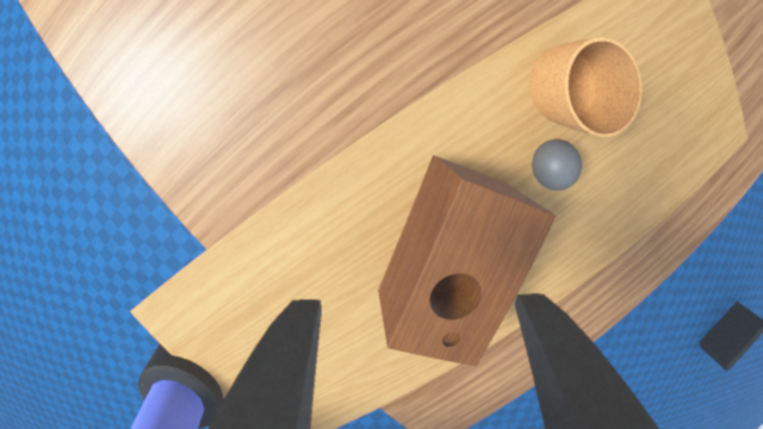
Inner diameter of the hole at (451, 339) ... 1.3 centimetres
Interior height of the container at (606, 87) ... 5.5 centimetres
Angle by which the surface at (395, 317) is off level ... 89 degrees
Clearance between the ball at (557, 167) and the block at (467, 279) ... 1.7 centimetres
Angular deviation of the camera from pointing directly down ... 19 degrees
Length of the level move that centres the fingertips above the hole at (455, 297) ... 8.4 centimetres
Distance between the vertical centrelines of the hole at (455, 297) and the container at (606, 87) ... 17.1 centimetres
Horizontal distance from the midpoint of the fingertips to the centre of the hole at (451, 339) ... 11.3 centimetres
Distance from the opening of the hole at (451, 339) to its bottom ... 0.5 centimetres
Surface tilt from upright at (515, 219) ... 90 degrees
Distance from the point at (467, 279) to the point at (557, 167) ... 10.3 centimetres
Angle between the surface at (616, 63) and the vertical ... 1 degree
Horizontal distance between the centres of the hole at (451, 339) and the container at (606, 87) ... 19.8 centimetres
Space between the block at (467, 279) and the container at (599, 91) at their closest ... 5.9 centimetres
